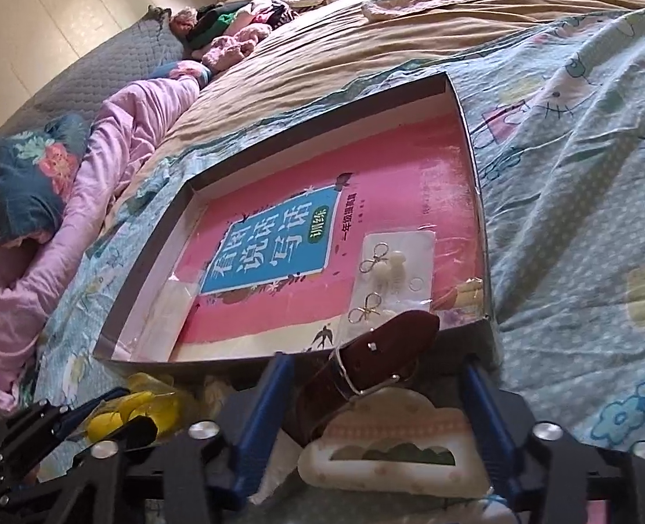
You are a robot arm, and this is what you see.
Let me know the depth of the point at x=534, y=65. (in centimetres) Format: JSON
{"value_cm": 23.9}
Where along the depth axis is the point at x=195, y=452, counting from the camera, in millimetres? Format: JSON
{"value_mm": 68}
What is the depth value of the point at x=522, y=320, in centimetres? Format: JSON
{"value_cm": 13.7}
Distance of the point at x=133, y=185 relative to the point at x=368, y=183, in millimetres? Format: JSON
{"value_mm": 789}
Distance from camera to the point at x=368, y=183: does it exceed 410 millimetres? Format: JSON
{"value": false}
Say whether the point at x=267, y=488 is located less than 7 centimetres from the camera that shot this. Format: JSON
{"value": false}
